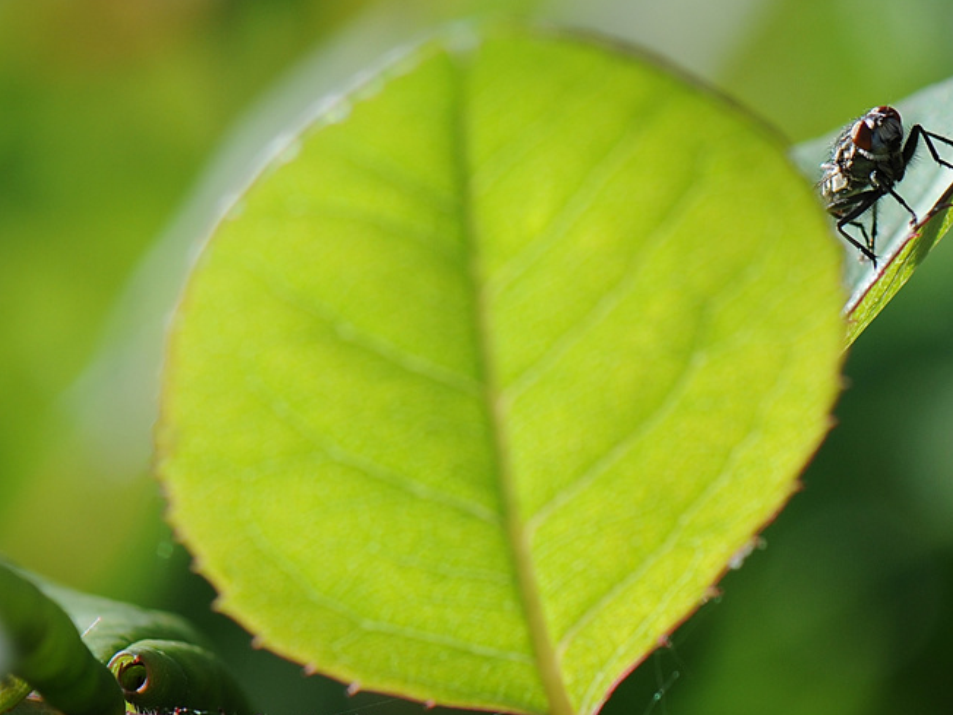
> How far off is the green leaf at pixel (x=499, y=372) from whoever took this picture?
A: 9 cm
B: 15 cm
A
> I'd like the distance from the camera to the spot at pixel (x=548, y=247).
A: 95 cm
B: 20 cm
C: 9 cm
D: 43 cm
C
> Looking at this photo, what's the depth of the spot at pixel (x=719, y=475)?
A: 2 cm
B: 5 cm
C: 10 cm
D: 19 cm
C
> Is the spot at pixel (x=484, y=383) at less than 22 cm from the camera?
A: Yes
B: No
A
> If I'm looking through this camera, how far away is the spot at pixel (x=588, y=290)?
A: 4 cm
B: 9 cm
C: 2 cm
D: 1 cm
B
